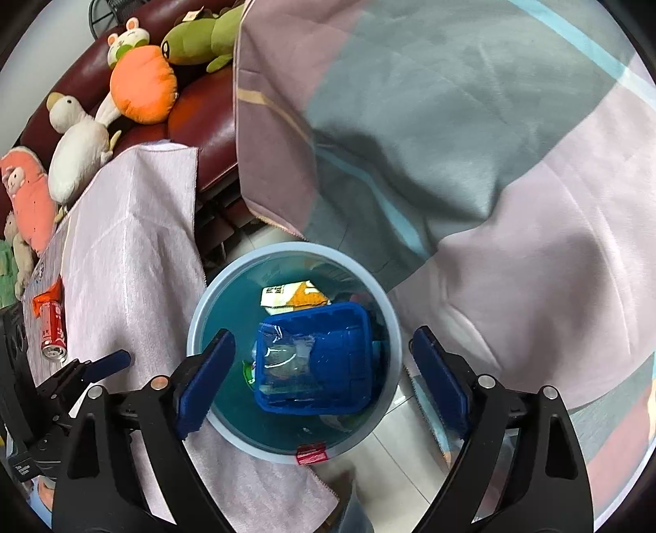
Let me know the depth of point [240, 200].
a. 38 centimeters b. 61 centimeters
b
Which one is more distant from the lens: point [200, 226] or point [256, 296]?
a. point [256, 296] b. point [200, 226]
b
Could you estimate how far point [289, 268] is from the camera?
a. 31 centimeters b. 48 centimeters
a
